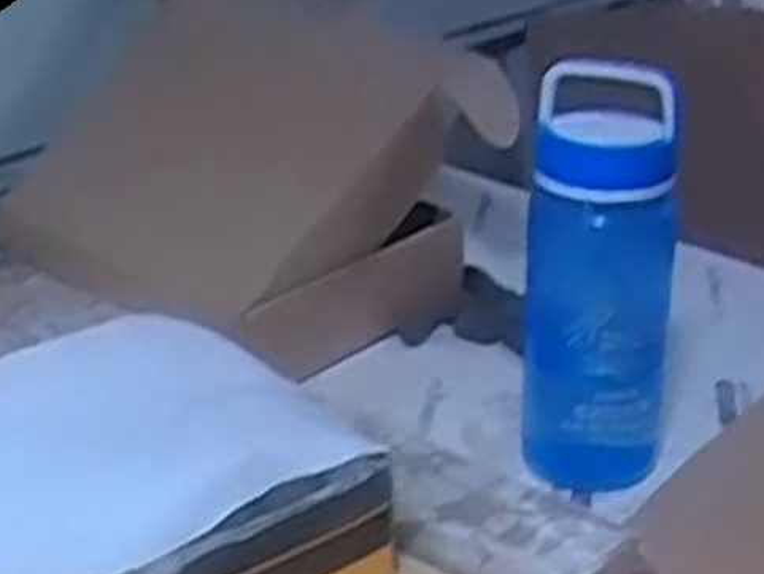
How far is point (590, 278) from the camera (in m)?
0.839
